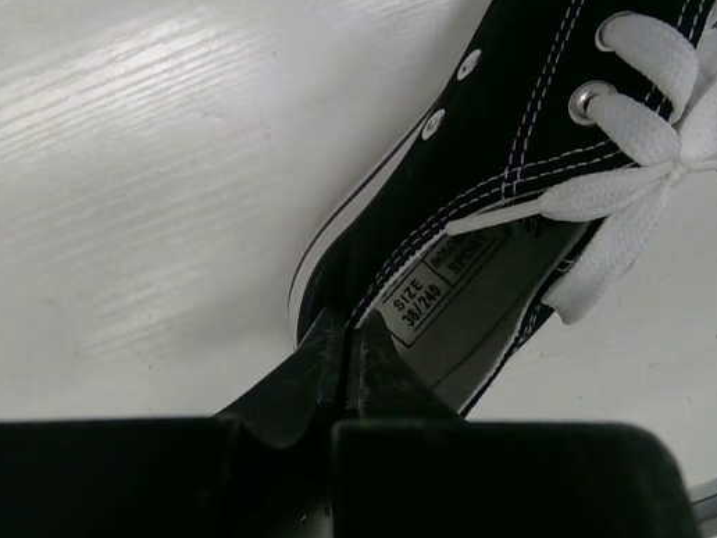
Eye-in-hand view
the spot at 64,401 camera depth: 20.3 cm
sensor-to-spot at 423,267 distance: 14.4 cm
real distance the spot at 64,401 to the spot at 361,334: 14.1 cm
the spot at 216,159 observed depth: 17.8 cm
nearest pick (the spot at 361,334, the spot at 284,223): the spot at 361,334
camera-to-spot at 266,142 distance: 17.8 cm
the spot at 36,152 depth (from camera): 17.2 cm
